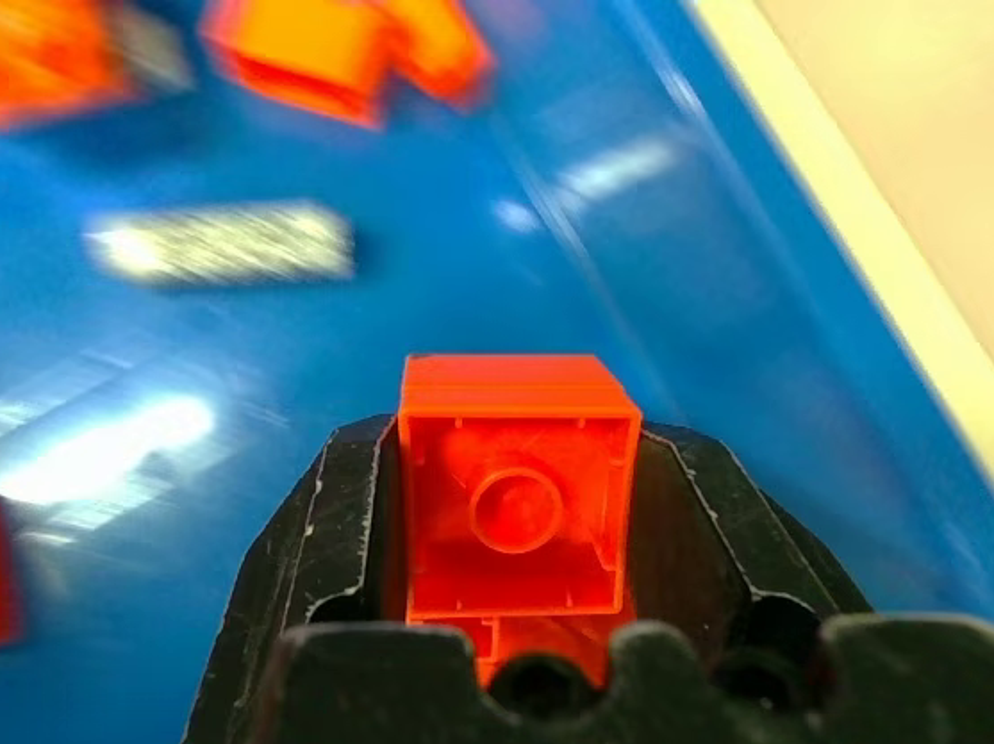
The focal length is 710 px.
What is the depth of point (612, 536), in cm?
9.8
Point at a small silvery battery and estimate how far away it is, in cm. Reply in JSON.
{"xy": [218, 245], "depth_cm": 13.8}
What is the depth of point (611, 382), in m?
0.103
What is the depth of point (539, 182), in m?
0.147
